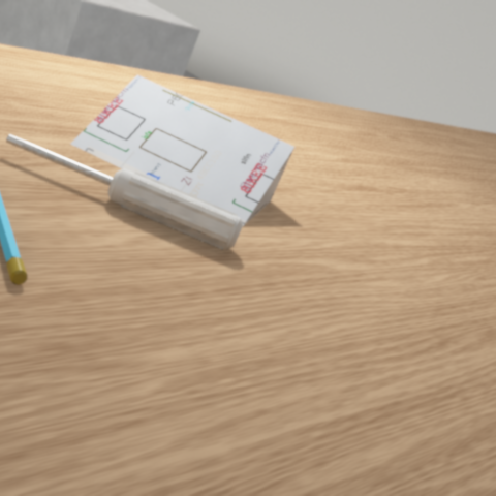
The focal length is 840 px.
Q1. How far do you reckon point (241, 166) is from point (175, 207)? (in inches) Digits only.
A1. 4.4

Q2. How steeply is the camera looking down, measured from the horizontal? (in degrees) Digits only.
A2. 19

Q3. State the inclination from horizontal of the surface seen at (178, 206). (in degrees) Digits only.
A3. 67

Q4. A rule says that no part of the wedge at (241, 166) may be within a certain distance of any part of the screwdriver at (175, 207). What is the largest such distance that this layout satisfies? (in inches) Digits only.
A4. 1.7

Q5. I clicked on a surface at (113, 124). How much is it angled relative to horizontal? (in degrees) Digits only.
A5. 28

